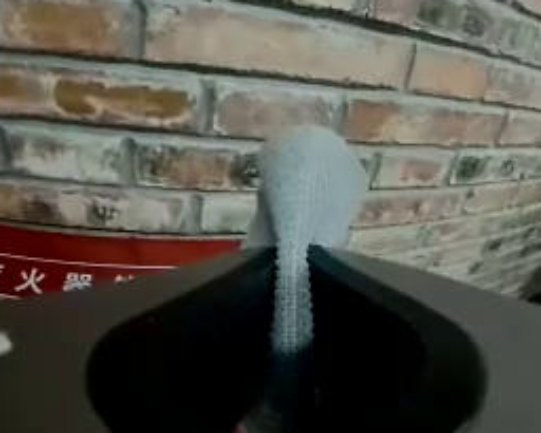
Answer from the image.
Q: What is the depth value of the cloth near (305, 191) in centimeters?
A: 10.5
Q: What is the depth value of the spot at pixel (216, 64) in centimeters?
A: 23.0
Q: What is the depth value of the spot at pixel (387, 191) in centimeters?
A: 36.9
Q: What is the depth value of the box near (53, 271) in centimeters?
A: 25.6
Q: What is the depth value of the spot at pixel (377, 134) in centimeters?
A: 30.9
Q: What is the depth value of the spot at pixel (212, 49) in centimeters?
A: 22.1
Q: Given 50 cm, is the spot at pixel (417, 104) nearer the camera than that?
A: yep
